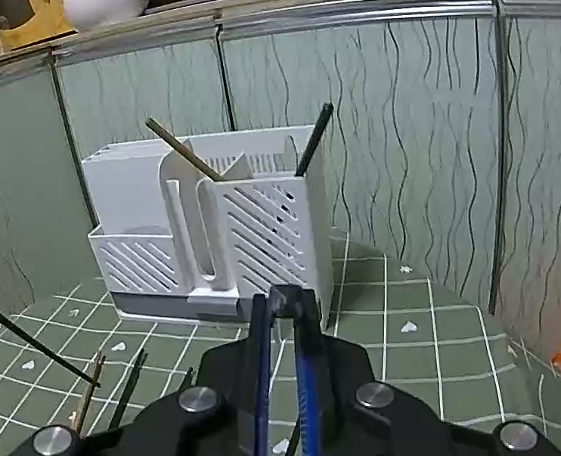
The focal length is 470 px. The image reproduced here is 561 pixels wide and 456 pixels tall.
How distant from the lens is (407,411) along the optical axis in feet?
0.259

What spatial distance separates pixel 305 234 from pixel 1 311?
0.798 meters

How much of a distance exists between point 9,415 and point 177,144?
0.314 meters

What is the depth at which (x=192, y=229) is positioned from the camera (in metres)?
0.431

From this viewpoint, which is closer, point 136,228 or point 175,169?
point 175,169

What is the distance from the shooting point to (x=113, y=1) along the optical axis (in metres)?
0.809

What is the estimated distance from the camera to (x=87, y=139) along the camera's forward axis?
38.50 inches

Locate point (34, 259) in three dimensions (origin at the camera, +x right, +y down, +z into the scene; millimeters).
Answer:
(-553, 77, 944)

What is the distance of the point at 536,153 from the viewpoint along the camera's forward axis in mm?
586

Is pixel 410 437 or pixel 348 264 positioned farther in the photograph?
pixel 348 264

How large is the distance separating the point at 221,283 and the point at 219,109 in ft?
1.411

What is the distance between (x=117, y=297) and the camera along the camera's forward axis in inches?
19.52

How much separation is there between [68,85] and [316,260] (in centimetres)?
79.5

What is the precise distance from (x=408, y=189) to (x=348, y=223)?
0.414 ft

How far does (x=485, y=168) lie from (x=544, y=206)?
10.9 cm

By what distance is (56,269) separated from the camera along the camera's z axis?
39.70 inches

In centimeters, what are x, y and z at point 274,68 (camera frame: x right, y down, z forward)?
(-0.9, -25.6, 71.7)

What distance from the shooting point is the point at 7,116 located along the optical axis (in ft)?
2.757

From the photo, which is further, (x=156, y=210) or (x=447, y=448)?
(x=156, y=210)

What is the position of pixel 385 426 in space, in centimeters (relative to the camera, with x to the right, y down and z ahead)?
(1.9, 3.6, 7.6)

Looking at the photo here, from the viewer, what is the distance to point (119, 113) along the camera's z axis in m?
0.897

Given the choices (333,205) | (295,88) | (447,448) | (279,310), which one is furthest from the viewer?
(333,205)

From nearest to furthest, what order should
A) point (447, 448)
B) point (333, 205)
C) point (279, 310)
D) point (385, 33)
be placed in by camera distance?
point (447, 448) → point (279, 310) → point (385, 33) → point (333, 205)
